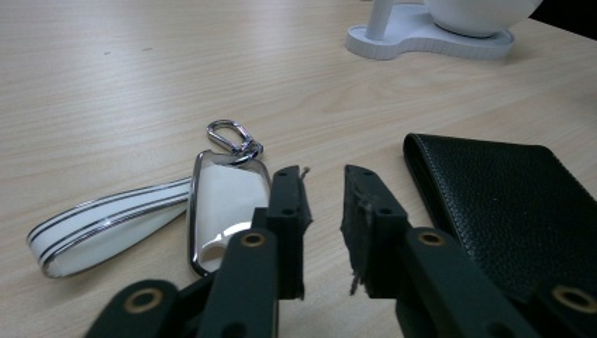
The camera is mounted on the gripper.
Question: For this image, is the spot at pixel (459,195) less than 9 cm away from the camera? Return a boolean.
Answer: false

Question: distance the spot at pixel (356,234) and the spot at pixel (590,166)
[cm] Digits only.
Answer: 24.0

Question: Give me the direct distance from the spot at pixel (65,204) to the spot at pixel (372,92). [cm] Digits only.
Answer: 23.0

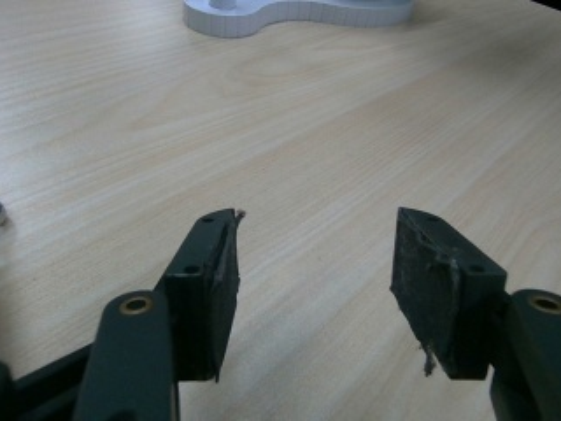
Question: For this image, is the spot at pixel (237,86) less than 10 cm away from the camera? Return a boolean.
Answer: false

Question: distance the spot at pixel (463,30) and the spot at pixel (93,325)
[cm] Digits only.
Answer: 39.2

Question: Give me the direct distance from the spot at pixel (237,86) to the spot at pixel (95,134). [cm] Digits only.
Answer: 8.8

